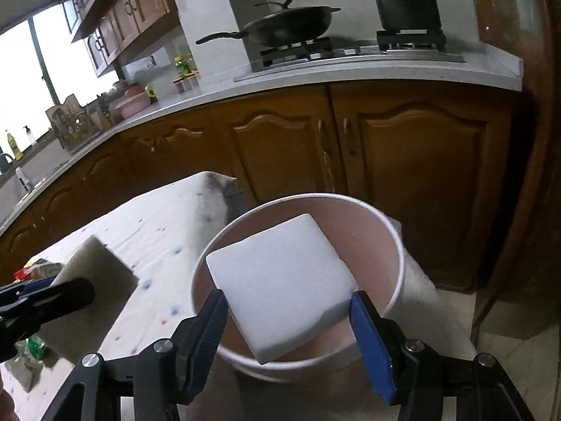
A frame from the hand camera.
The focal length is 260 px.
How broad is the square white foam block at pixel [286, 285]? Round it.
6 centimeters
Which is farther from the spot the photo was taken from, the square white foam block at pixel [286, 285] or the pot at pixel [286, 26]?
The pot
